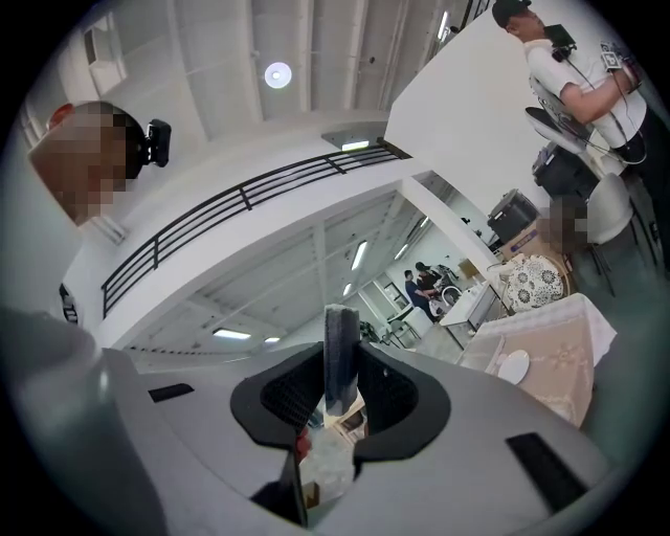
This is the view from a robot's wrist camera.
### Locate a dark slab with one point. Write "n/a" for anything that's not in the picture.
(336,351)

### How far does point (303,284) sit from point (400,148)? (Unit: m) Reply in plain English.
The distance from point (400,148) to point (303,284) is 3.41 m.

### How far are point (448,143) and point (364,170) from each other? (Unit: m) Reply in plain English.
As the crow flies, point (448,143) to point (364,170) is 1.45 m.

